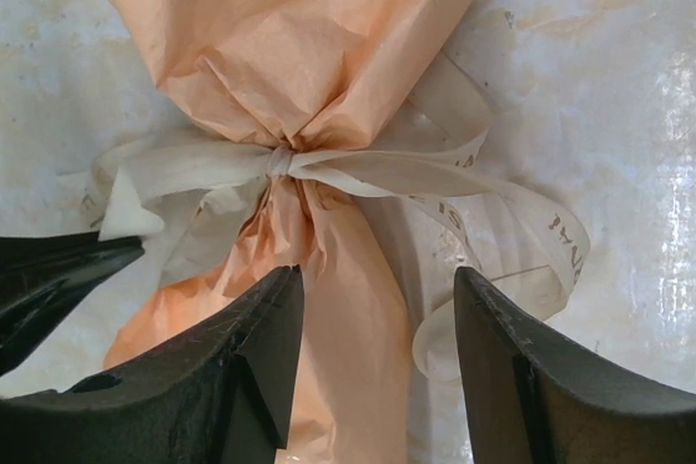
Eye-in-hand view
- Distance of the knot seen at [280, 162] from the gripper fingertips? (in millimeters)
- 79 millimeters.
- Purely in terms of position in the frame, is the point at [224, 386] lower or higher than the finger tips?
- Lower.
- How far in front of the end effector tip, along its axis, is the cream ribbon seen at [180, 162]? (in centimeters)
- 6.8 centimeters.
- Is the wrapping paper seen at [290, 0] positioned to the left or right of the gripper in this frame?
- Left.
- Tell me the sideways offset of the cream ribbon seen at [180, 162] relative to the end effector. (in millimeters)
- Left 78 millimeters.
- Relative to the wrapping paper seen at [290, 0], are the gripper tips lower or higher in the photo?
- Lower.
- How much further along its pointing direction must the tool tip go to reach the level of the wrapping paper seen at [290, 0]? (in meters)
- 0.093 meters.
